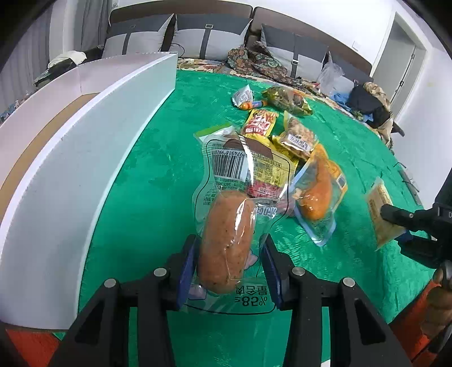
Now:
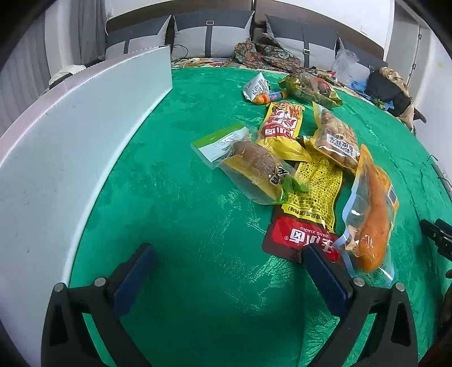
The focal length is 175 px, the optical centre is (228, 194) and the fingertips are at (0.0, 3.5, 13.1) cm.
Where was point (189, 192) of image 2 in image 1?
[194, 163]
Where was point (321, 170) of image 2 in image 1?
[282, 157]
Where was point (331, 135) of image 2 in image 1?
[292, 135]
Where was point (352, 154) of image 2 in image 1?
[306, 148]
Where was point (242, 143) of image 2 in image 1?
[230, 136]
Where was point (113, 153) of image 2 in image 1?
[135, 134]
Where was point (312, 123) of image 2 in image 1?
[281, 126]
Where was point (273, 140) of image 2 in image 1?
[251, 136]
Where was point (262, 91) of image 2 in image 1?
[247, 100]
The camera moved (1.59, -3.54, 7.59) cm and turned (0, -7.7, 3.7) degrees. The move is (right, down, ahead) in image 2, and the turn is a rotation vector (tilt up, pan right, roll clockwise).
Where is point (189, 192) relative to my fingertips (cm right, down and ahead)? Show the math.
In image 1: (194, 163)
Lens distortion: small
Corrected for the turn = (194, 163) rotated by (0, 7.7, -3.7) degrees = (216, 165)
Parallax in x = 216 - 189 = 27 px
Pixels from centre = 216 - 228 = -12 px
Depth = (focal length × move right - pixels from centre × move ahead) / parallax = (175 × 1.59 - (-12) × 7.59) / 27 = (278.25 - (-91.08)) / 27 = 369.33 / 27 = 13.7 cm
Right of the camera = (x - centre x) × depth / focal length = (189 - 228) × 13.7 / 175 = -3.1 cm
Down from the camera = (y - centre y) × depth / focal length = (192 - 194) × 13.7 / 175 = -0.2 cm
From the fingertips = (right, down, depth) - fingertips = (-3.1, -0.2, 13.7) - (0.0, 3.5, 13.1) = (-3.1, -3.7, 0.6) cm
Between the fingers? no
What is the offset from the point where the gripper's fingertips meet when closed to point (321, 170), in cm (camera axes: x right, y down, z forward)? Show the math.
In image 1: (282, 157)
Lens distortion: noticeable, but triangulation still works here
Corrected for the turn = (282, 157) rotated by (0, 7.7, -3.7) degrees = (306, 151)
Parallax in y = 151 - 170 = -19 px
Pixels from centre = 151 - 194 = -43 px
Depth = (focal length × move down - pixels from centre × move ahead) / parallax = (175 × (-3.54) - (-43) × 7.59) / (-19) = (-619.5 - (-326.37)) / (-19) = -293.13 / (-19) = 15.4 cm
Right of the camera ≈ 9.2 cm
Down from the camera ≈ -2.4 cm
From the fingertips = (right, down, depth) - fingertips = (9.2, -2.4, 15.4) - (0.0, 3.5, 13.1) = (9.2, -5.9, 2.3) cm
Between the fingers? no
